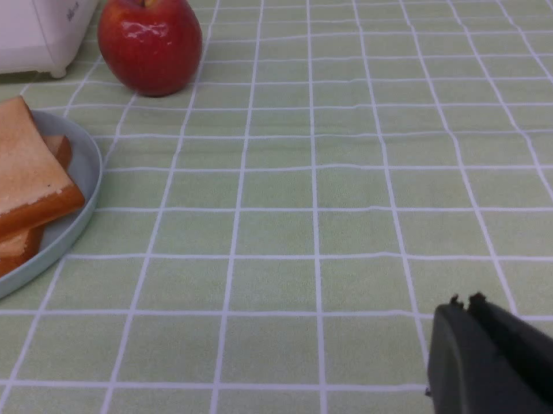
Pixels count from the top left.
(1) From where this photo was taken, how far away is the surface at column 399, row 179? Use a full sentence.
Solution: From the viewpoint of this photo, the surface at column 399, row 179 is 336mm away.
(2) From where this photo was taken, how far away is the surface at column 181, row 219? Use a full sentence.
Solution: From the viewpoint of this photo, the surface at column 181, row 219 is 316mm away.
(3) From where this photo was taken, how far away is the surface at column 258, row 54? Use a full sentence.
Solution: From the viewpoint of this photo, the surface at column 258, row 54 is 472mm away.
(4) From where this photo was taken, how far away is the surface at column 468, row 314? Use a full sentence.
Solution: From the viewpoint of this photo, the surface at column 468, row 314 is 104mm away.
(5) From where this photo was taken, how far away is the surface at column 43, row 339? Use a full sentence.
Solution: From the viewpoint of this photo, the surface at column 43, row 339 is 256mm away.
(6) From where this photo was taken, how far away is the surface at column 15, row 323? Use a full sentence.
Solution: From the viewpoint of this photo, the surface at column 15, row 323 is 264mm away.
